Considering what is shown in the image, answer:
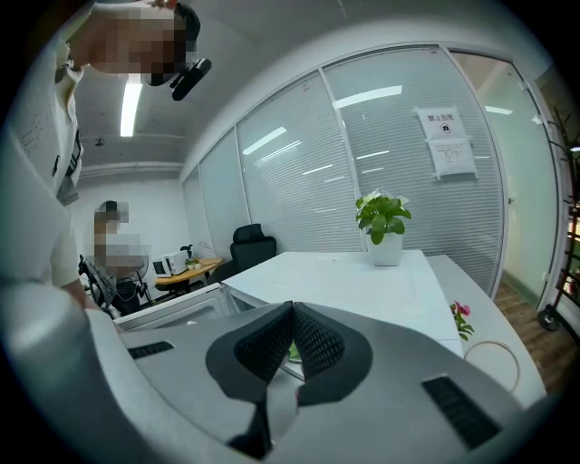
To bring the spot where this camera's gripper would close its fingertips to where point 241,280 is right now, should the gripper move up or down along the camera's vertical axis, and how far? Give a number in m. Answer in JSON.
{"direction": "down", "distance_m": 0.070}

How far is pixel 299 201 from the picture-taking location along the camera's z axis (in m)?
1.132

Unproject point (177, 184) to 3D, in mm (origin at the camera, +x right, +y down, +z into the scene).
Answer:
(-2696, -1089, 2594)

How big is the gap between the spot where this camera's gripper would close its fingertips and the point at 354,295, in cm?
13.1

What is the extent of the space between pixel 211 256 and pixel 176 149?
2823 millimetres

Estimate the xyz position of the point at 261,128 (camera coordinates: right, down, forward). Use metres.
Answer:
(-0.306, -1.044, 1.193)

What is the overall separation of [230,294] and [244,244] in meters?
1.084

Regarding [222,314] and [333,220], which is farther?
[333,220]

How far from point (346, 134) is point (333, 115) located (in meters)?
0.198

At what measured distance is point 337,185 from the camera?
36.99 inches

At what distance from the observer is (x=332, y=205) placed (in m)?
0.992

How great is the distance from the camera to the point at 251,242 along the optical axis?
52.56 inches

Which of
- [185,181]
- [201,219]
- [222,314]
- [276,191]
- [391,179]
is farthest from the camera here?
[185,181]

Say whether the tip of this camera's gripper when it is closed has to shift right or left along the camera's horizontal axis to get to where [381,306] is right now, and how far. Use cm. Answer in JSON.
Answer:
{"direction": "right", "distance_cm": 12.2}

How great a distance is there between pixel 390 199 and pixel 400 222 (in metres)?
0.044

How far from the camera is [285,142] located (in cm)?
108.7

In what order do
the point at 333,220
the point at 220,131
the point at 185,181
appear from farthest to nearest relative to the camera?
the point at 185,181, the point at 220,131, the point at 333,220

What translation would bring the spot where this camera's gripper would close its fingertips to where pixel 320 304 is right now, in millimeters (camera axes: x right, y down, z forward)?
(48, 52, 74)

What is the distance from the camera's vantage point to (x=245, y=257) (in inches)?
53.74

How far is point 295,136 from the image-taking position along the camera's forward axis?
40.43 inches

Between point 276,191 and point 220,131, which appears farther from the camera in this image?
point 220,131

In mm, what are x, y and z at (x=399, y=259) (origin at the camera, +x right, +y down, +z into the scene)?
(204, 55, 218)

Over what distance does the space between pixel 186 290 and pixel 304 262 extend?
2.261 meters

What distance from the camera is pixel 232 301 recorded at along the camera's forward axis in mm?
328

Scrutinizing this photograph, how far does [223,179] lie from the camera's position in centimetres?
165.4

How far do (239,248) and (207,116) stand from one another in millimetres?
2284

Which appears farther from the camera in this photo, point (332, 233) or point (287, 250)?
point (287, 250)
